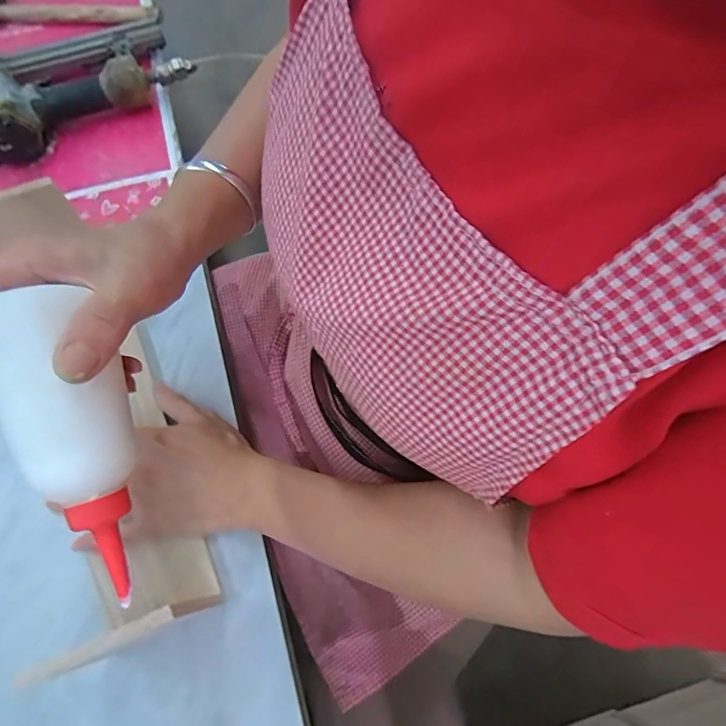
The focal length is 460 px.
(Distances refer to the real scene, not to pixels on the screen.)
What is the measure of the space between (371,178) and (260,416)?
41.7 cm

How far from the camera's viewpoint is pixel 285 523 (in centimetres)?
30.5

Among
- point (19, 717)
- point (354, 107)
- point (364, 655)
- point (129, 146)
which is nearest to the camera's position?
point (354, 107)

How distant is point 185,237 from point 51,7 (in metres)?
0.643

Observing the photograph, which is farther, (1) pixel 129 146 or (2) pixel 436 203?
(1) pixel 129 146

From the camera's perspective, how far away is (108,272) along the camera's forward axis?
23.0 centimetres

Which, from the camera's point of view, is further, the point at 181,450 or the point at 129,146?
the point at 129,146

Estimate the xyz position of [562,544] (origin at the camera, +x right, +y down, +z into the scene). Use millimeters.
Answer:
(88, 80, 204)

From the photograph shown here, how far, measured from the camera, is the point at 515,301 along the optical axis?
16.0 centimetres

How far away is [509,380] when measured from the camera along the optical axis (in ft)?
0.560

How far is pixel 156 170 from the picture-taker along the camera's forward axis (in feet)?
1.761

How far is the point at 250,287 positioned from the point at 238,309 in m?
0.030

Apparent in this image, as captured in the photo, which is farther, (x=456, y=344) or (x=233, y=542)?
(x=233, y=542)

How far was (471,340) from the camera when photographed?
0.176m

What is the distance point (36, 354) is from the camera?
0.199 m

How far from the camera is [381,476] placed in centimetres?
39.2

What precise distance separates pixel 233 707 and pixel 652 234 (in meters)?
0.382

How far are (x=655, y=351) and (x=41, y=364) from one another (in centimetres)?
23.3

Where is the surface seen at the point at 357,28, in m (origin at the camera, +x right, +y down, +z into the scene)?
(-0.003, -0.135, 0.194)

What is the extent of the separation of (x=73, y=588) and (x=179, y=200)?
0.306 m

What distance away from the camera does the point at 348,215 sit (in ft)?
0.727

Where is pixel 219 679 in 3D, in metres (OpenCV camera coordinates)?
(-0.106, 0.234, 0.325)

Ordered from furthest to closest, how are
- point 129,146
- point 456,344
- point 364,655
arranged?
point 129,146
point 364,655
point 456,344
